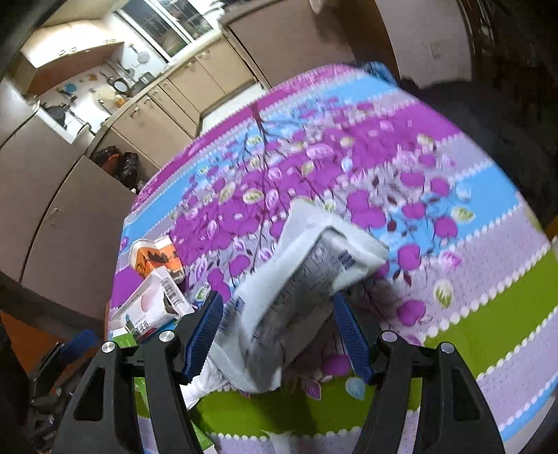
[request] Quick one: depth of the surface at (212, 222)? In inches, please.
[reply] 10.0
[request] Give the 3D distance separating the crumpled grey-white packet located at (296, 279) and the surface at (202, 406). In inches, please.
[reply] 6.8
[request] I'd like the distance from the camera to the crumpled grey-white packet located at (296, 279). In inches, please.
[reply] 3.9
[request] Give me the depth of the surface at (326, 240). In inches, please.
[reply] 3.9
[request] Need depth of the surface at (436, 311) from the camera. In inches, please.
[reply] 4.2
